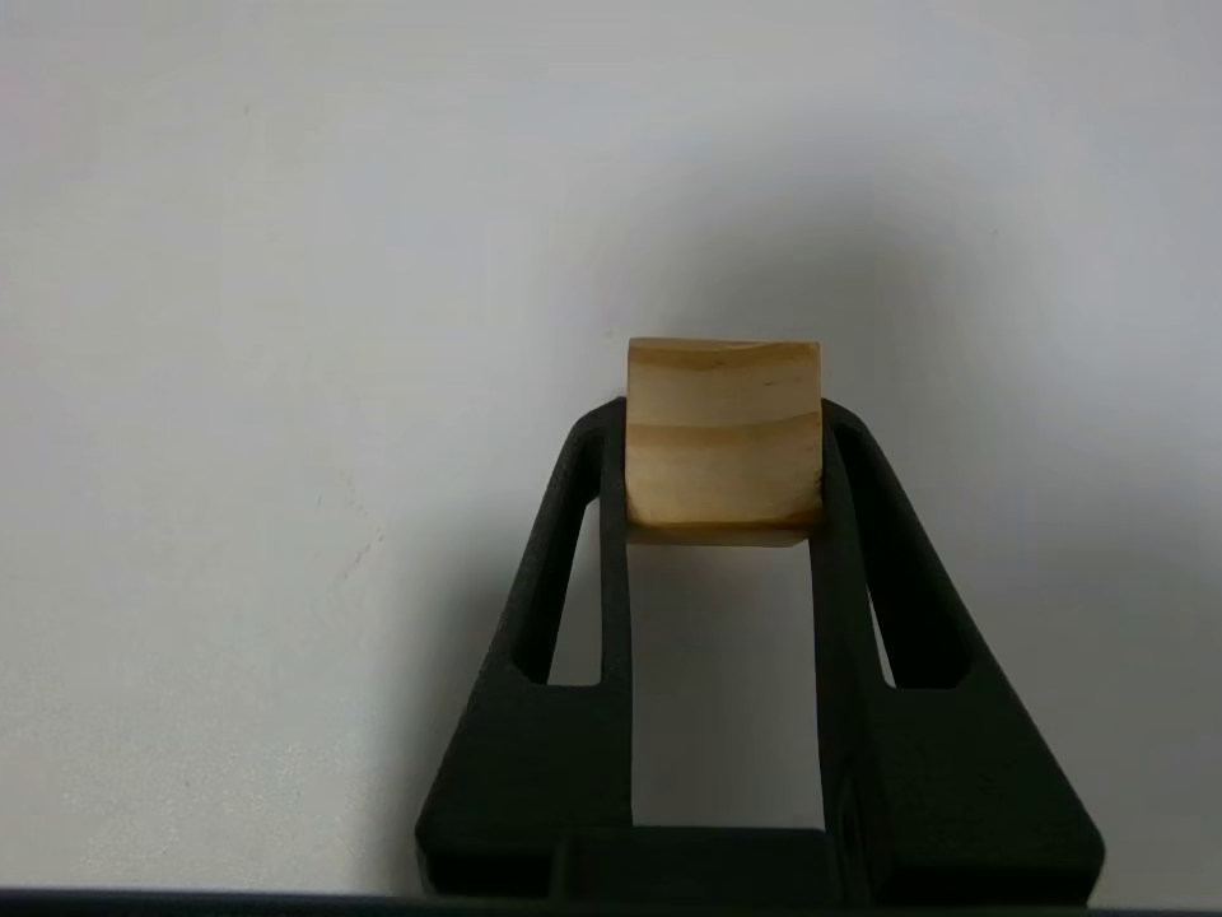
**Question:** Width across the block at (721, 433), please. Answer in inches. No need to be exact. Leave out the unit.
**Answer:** 1

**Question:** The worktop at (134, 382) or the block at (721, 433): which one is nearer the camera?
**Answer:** block

